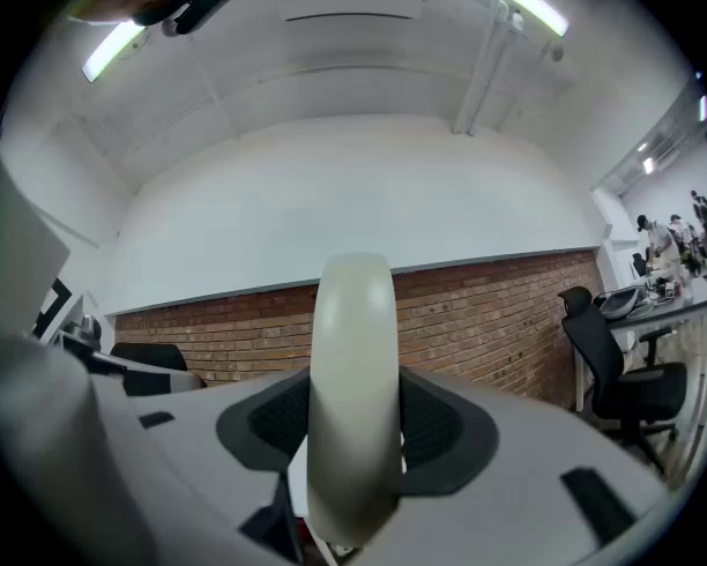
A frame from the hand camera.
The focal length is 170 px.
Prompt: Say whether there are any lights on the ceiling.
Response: Yes, there are.

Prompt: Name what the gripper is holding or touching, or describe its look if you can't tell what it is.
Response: Unclear; a long, pale, rounded object is in front of it.

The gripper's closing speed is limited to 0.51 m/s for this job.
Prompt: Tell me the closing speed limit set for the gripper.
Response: The gripper's closing speed limit is 0.51 m/s.

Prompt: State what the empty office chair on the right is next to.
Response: The black office chair is next to a desk.

Prompt: Give me the depth of the spot at (352,393). [cm]
Response: 9.0 cm.

Prompt: Range to the spot at pixel (247,339) in cm?
Response: 90.1 cm.

